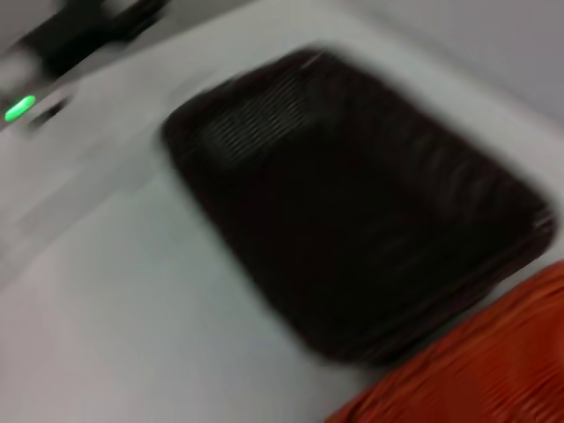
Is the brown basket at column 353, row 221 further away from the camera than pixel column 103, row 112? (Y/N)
N

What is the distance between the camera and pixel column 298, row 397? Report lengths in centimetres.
38.9 cm, roughly.

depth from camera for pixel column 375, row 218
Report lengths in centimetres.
The depth is 47.5 cm.

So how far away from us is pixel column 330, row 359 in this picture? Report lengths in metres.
The depth is 0.310 m.

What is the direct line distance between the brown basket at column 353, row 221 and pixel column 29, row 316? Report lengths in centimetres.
Around 29.6 cm, point to point.

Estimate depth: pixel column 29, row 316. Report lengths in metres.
The camera is 0.469 m from pixel column 29, row 316.

